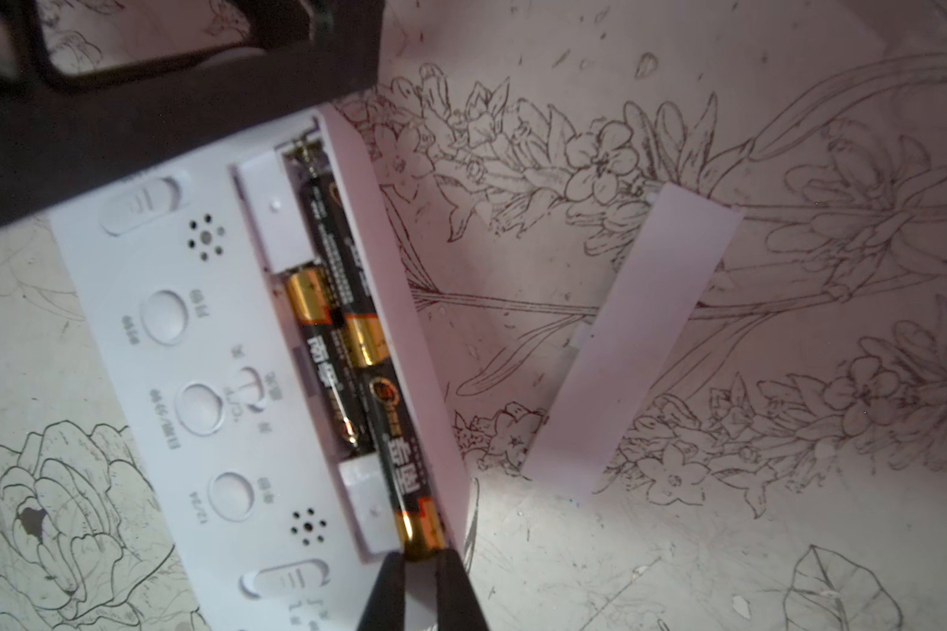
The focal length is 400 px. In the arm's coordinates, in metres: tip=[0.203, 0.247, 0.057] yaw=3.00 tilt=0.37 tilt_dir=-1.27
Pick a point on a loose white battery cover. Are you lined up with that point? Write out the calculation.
Loose white battery cover: at (635, 344)
Where the gripper would land: (423, 570)
Error right in the picture ≈ 0.060 m
Error up in the picture ≈ 0.049 m
Picture right, in the arm's axes = (cos(yaw), sin(yaw)) = (cos(3.00), sin(3.00)) = (-0.990, 0.141)
Picture up, in the arm's axes = (-sin(yaw), cos(yaw)) = (-0.141, -0.990)
Move = error right × picture right + error up × picture up = 0.060 × (-0.990, 0.141) + 0.049 × (-0.141, -0.990) = (-0.066, -0.040) m
Goal = tip + move = (0.203, 0.247) + (-0.066, -0.040) = (0.137, 0.207) m
Length of the move = √((-0.066)² + (-0.040)²) = 0.077 m
Lined up (within 0.02 m)? 0.077 ≥ 0.02, so no
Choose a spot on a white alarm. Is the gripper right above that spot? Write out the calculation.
White alarm: at (155, 381)
Where the gripper would land: (423, 570)
Error right in the picture ≈ -0.068 m
Error up in the picture ≈ 0.042 m
Picture right, in the arm's axes = (cos(yaw), sin(yaw)) = (cos(3.00), sin(3.00)) = (-0.990, 0.141)
Picture up, in the arm's axes = (-sin(yaw), cos(yaw)) = (-0.141, -0.990)
Move = error right × picture right + error up × picture up = -0.068 × (-0.990, 0.141) + 0.042 × (-0.141, -0.990) = (0.061, -0.051) m
Goal = tip + move = (0.203, 0.247) + (0.061, -0.051) = (0.264, 0.196) m
Length of the move = √(0.061² + (-0.051)²) = 0.080 m
Lined up (within 0.02 m)? 0.080 ≥ 0.02, so no
